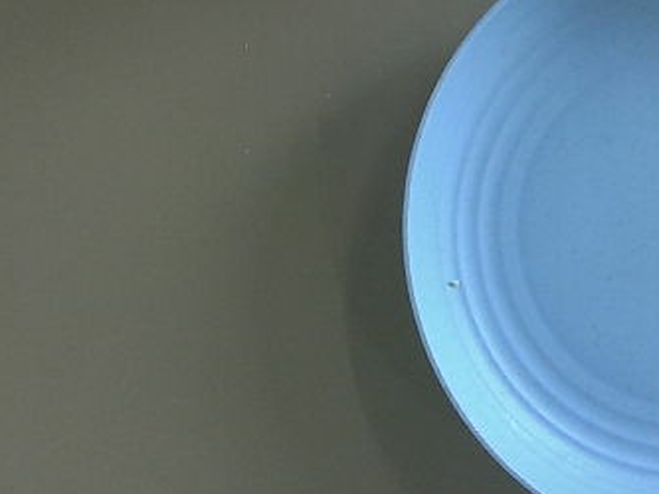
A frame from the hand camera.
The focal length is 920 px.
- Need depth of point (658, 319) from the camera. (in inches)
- 13.4 in
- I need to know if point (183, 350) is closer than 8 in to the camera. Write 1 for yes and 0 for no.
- 0
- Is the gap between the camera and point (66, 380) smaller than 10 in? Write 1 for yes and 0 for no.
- 0
